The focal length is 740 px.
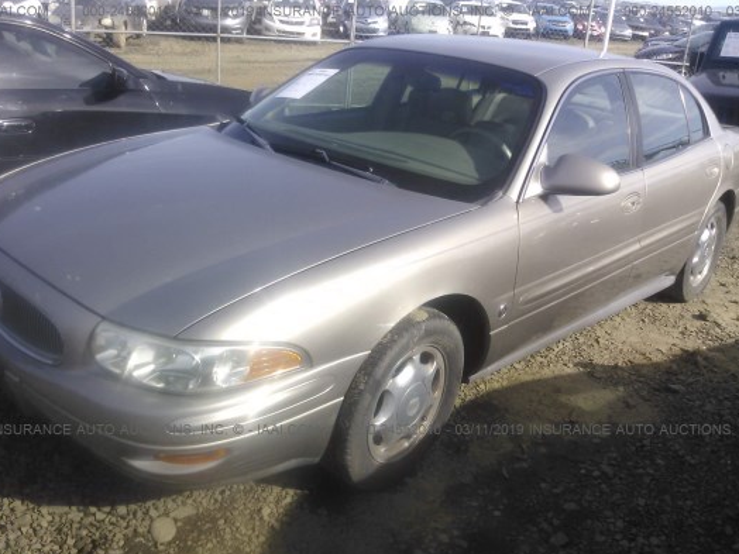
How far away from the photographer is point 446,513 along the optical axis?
276 centimetres

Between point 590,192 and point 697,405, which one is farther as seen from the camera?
point 697,405

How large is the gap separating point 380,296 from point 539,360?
1.76 metres

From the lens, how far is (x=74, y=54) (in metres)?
4.95

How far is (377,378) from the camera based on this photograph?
2.58m

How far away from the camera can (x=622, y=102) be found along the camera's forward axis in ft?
12.5

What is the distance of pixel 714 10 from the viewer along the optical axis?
14.9 metres

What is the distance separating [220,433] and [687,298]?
12.1ft

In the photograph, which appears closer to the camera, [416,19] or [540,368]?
[540,368]

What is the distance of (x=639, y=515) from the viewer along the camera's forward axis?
9.37 feet

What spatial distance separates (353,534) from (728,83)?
7.36 m

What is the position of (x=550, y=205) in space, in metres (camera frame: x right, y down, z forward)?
(0.78, -0.31, 3.20)

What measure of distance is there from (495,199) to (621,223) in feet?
3.10

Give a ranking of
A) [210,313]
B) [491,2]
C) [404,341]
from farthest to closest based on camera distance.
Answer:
[491,2], [404,341], [210,313]

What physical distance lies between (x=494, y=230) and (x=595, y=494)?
43.5 inches

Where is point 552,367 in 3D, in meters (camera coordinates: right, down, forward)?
(0.96, 0.47, 3.95)

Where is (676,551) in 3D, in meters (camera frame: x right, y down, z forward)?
(1.08, 0.97, 2.68)

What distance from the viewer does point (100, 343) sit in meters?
2.21

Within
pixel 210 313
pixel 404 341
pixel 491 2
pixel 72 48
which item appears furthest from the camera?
pixel 491 2

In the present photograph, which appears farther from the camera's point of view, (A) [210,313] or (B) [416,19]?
(B) [416,19]

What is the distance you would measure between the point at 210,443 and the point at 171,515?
0.58 m

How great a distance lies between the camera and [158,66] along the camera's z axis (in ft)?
49.9

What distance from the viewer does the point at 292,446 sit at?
241 centimetres
